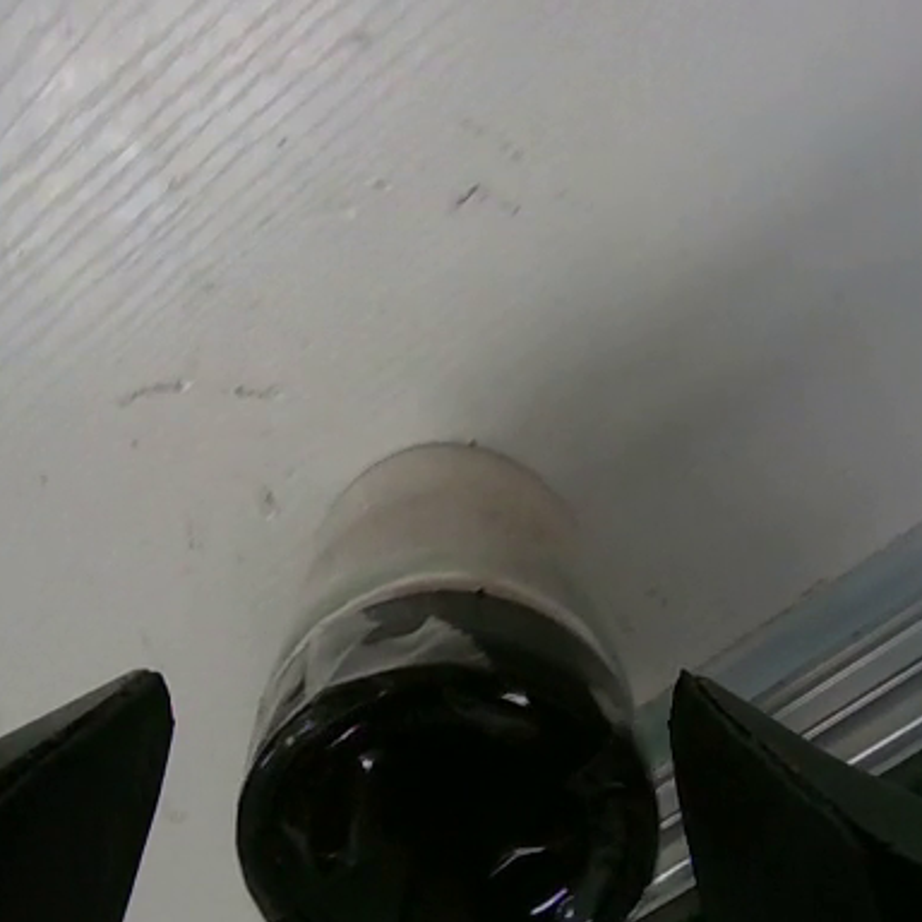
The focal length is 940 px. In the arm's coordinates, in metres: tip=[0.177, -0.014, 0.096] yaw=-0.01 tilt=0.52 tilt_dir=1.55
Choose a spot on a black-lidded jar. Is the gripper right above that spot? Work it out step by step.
Black-lidded jar: at (445, 834)
Where the gripper would land: (419, 695)
Error right in the picture: about 0.004 m
Error up in the picture: about -0.009 m
Picture right, in the arm's axes = (cos(yaw), sin(yaw)) = (cos(-0.01), sin(-0.01)) = (1.000, -0.010)
Picture up, in the arm's axes = (-sin(yaw), cos(yaw)) = (0.010, 1.000)
Move = error right * picture right + error up * picture up = 0.004 * (1.000, -0.010) + (-0.009) * (0.010, 1.000) = (0.004, -0.009) m
New position = tip + move = (0.177, -0.014) + (0.004, -0.009) = (0.181, -0.023) m
Length of the move = sqrt(0.004^2 + (-0.009)^2) = 0.010 m
Lined up (within 0.02 m)? 0.010 < 0.02, so yes
